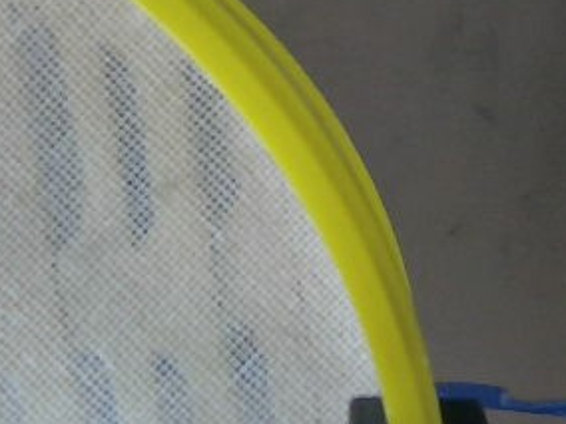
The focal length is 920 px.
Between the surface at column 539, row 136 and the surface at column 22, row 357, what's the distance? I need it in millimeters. The estimated distance from the surface at column 22, row 357 to the surface at column 539, row 136 is 237mm.
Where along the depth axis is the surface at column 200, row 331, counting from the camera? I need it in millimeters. Seen from the camera, the surface at column 200, row 331 lies at a depth of 164mm.
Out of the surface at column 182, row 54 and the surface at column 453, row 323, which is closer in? Of the surface at column 182, row 54 and the surface at column 453, row 323, the one in front from the camera's view is the surface at column 182, row 54.
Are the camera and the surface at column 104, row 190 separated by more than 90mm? Yes
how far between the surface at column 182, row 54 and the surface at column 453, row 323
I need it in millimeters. The straight-line distance between the surface at column 182, row 54 and the surface at column 453, row 323 is 249mm.
